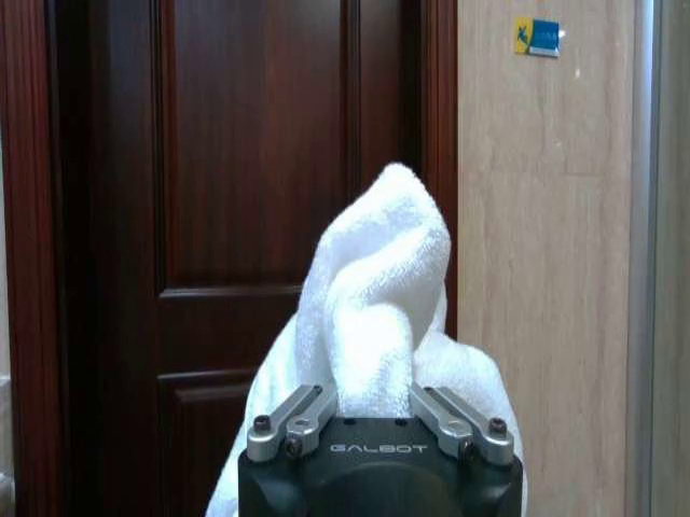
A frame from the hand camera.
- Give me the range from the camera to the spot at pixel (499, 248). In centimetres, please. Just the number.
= 78.3
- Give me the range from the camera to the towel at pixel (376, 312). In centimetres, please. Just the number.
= 17.3
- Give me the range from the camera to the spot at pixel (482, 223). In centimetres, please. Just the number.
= 77.3
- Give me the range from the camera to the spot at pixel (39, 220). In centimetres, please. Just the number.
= 56.0
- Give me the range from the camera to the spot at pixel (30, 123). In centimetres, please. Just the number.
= 55.3
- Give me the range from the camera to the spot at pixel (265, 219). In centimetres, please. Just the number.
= 75.6
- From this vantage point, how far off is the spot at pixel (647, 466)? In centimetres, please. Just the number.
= 83.0
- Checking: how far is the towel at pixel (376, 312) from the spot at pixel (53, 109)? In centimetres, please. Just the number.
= 67.5
